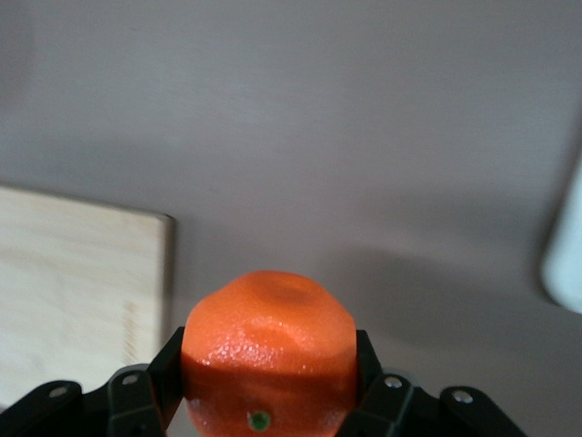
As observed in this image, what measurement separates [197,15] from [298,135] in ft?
0.404

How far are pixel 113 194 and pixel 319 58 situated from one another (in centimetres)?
21.4

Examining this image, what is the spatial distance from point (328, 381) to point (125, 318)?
10.56 inches

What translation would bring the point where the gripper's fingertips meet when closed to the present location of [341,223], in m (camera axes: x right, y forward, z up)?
(0.049, 0.124, 0.061)

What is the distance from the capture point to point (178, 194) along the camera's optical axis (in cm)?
30.7

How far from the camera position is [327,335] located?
0.126 metres

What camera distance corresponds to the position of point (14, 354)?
35.9 centimetres

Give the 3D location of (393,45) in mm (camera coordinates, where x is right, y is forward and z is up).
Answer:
(73, 257, 130)

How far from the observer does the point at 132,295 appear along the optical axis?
32.0cm

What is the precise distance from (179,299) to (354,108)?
228mm

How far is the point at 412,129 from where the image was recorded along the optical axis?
0.872 feet

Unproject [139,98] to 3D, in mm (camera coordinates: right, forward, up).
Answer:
(-131, 297, 105)

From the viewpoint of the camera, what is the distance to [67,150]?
0.317 metres

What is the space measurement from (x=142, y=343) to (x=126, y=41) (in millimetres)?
267

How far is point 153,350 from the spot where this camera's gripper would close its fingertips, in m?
0.213

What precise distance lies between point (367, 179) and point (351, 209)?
2.7 centimetres

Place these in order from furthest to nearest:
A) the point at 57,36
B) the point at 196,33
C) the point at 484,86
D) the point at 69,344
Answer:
the point at 69,344 → the point at 57,36 → the point at 196,33 → the point at 484,86

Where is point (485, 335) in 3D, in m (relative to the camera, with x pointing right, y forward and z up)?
(0.156, 0.285, -0.092)

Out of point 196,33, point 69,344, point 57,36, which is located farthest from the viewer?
point 69,344

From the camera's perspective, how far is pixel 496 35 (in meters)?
0.245

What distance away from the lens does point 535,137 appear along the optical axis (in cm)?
25.3

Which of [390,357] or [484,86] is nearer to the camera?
[484,86]

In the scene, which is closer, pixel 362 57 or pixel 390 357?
pixel 362 57

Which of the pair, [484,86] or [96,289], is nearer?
[484,86]

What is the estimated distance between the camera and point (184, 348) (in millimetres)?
134

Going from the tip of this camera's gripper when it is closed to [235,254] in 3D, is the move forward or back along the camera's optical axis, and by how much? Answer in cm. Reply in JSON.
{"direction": "forward", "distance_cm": 14.5}

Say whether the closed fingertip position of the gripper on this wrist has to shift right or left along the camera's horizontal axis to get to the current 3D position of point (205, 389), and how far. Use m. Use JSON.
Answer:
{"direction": "left", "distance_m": 0.022}
